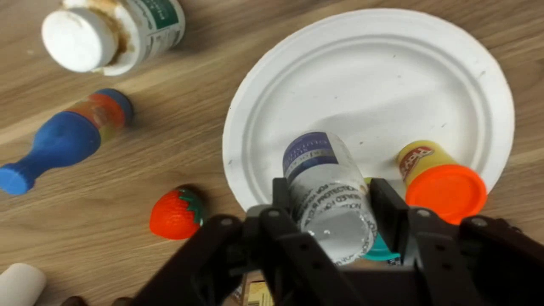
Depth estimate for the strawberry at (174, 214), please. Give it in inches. It's 10.4 in away.
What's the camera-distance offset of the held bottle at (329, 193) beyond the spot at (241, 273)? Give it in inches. Approximately 1.0 in.
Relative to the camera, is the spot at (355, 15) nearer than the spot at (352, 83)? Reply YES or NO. YES.
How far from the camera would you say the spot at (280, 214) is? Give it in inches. I'd say 4.9 in.
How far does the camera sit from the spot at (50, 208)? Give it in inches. The camera is 12.6 in from the spot at (50, 208).
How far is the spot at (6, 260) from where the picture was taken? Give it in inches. 14.5 in or so.
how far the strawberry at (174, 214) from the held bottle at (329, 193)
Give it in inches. About 6.5 in, straight-line.
